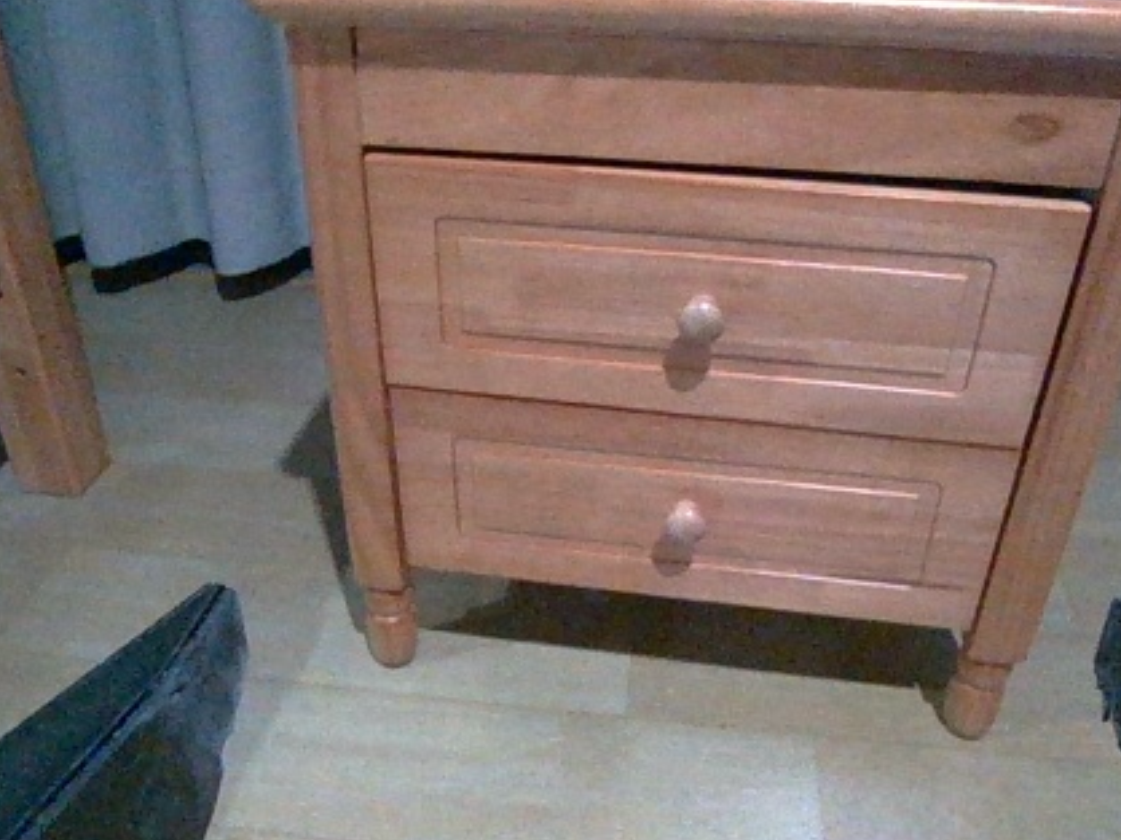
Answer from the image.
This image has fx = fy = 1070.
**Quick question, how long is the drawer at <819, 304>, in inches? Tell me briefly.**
At full length, the drawer at <819, 304> measures close to 13.7 inches.

